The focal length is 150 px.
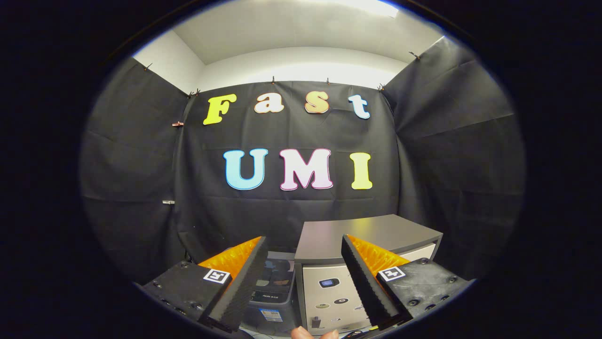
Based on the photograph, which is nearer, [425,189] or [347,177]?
[425,189]

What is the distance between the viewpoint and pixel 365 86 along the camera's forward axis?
1.142 m

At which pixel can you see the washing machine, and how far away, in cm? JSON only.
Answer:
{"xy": [329, 282], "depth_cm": 27.5}

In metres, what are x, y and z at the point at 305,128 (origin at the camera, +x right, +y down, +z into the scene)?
(0.004, -0.394, 1.081)

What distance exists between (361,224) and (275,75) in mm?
1503

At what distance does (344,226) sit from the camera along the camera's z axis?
1.570ft

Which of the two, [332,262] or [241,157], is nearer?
[332,262]

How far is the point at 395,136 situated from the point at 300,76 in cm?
102.4

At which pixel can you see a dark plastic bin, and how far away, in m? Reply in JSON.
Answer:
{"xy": [275, 287], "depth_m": 0.390}

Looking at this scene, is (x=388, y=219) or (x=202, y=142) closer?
(x=388, y=219)

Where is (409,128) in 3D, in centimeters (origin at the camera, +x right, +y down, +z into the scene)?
(71.8, -37.0, 83.5)

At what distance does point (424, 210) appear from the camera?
2.483 ft

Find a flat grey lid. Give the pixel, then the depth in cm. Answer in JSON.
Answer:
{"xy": [367, 233], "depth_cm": 38.7}

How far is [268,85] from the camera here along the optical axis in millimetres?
1116

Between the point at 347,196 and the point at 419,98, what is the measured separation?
0.912 metres

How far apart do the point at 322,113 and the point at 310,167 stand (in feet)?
1.662

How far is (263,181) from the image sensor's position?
1005mm

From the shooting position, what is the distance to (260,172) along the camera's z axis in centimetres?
101.2

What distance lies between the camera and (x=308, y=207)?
1.006 metres

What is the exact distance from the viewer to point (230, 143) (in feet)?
3.340
